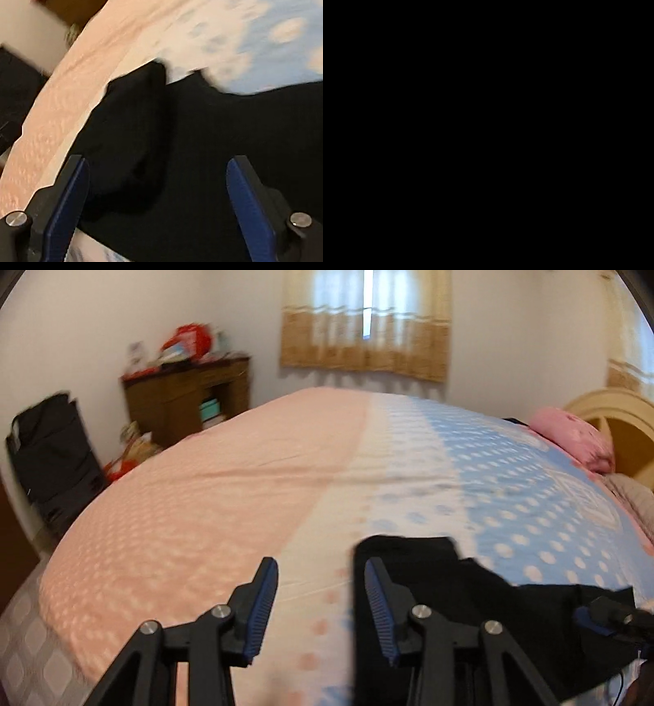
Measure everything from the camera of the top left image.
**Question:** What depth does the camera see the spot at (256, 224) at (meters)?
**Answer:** 0.084 meters

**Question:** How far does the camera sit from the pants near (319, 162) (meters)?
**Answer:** 0.145 meters

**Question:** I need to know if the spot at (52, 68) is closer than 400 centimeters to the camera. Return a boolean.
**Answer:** true

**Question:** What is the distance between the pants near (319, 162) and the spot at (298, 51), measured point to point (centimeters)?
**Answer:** 10.3 centimeters

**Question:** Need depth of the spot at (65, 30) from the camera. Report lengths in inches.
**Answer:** 85.1 inches

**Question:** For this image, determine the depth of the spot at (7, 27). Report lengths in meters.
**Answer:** 1.875 meters

